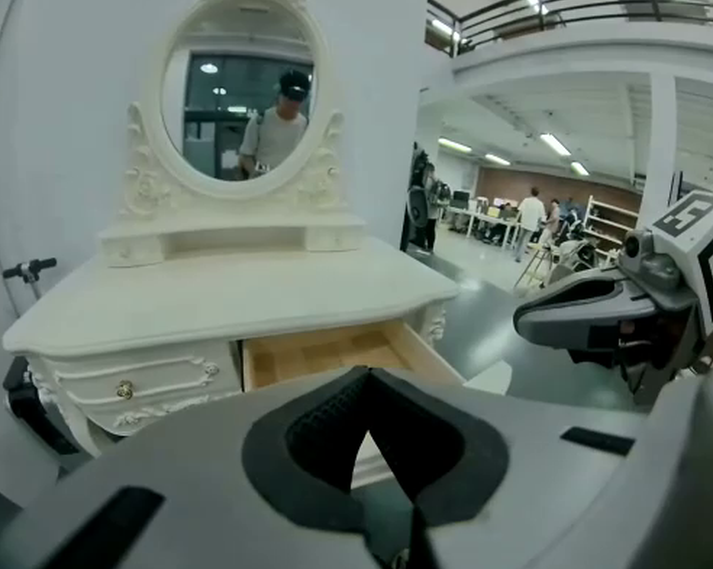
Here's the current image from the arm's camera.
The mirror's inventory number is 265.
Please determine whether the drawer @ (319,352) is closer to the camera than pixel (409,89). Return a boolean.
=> true
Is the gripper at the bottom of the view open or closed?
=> The gripper's fingers look closed, with their tips touching.
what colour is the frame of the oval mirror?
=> Creamy white
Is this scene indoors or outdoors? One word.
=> Indoors
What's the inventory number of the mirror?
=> The mirror's inventory number is 265.
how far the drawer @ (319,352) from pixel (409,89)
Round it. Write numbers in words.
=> ninety-four centimetres
